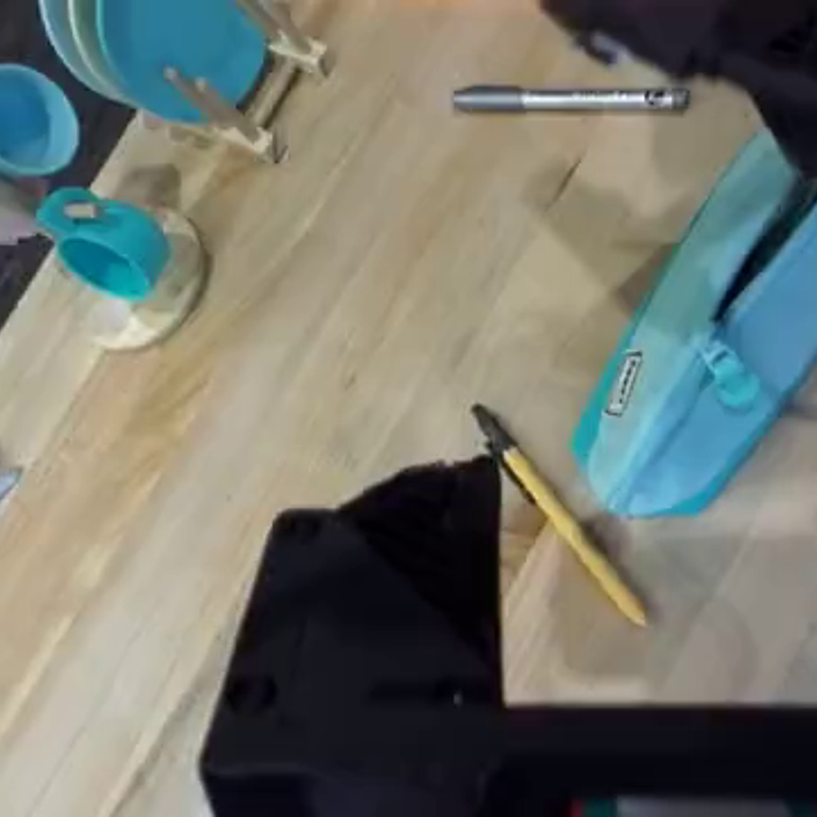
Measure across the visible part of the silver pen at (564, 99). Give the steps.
Real size ≈ 14.2 cm
Endpoints: (452, 99), (688, 99)
Apparent size = 688 - 452 = 236 px
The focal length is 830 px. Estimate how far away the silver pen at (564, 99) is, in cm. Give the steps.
Depth = focal length * real size / apparent size = 830 * 14.2 / 236 = 49.9 cm
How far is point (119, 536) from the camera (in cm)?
51.3
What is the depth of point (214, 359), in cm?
52.3
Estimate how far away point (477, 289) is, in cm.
48.4
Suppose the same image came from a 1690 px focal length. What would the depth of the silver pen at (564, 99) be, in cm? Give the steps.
Depth = focal length * real size / apparent size = 1690 * 14.2 / 236 = 101.7 cm
